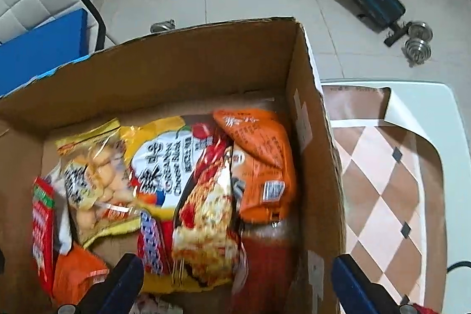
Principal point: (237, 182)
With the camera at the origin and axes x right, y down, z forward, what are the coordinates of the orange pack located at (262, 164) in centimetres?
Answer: [1.9, -1.6, 20.6]
